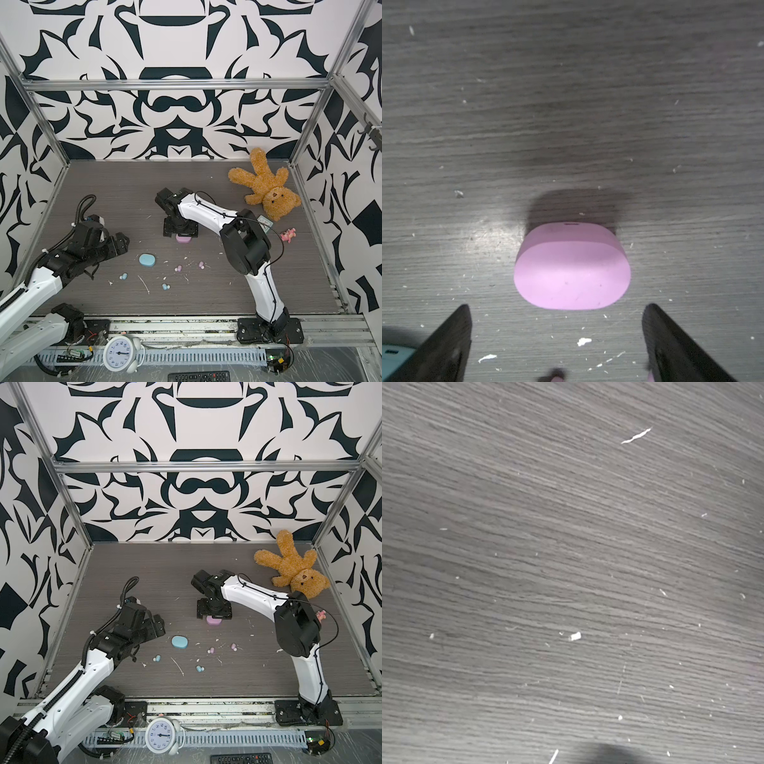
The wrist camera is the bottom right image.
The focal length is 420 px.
Q: How far away from the viewer does point (x=400, y=551) sit in centimeters? Tell me briefly.
A: Point (x=400, y=551) sits about 18.0cm away.
Q: What is the direct line distance between point (x=400, y=551) and point (x=698, y=419) in centimeters? Tell me briefly.
A: ~20.2cm
Q: Which one's further back, point (x=424, y=661) or point (x=698, y=419)? Tell me briefly.
A: Point (x=698, y=419), I'd say.
Q: At what distance from the camera does point (x=691, y=648) appear in centimeters? Tell me briefly.
A: 25.0cm, roughly.
Q: Estimate how far from the lens point (x=676, y=406) is. Measure in centimeters. Tell me briefly.
A: It's roughly 27.7cm from the lens.
Q: Distance of point (x=742, y=531) from the lens in centimeters? Tell me briefly.
A: About 28.5cm from the camera.
